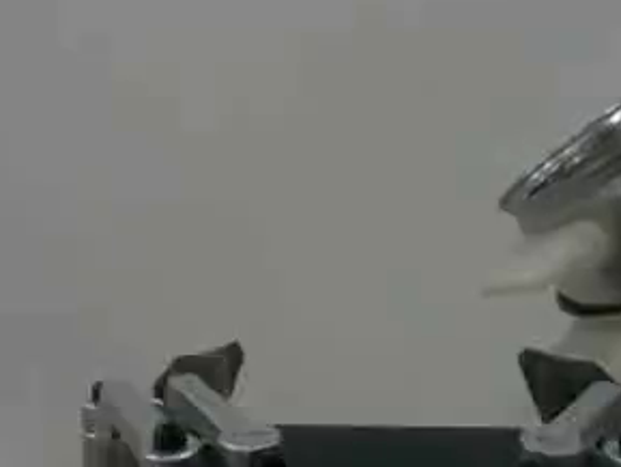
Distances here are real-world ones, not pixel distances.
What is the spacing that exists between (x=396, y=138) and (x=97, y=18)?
11.44 inches

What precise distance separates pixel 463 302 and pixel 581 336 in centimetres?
28.2

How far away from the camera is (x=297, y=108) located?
2.136ft

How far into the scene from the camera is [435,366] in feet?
2.21

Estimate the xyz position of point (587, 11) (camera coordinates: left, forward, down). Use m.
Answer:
(-0.278, 0.680, -0.221)

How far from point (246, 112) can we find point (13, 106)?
0.659ft

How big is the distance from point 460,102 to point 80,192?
35.9 centimetres

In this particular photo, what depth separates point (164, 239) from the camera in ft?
2.11

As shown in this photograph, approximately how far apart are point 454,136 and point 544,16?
0.15m

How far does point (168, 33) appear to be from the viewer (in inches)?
25.01

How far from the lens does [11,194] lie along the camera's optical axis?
24.78 inches

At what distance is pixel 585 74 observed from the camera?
0.68 meters

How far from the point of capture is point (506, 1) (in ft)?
2.20

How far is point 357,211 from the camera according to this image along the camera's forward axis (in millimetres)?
660

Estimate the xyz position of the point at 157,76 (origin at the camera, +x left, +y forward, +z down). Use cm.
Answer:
(13.6, 63.6, -14.1)

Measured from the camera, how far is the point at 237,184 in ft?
2.12

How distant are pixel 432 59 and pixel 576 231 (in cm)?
36.4

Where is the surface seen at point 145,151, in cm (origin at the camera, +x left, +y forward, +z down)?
(14.6, 63.8, -7.4)
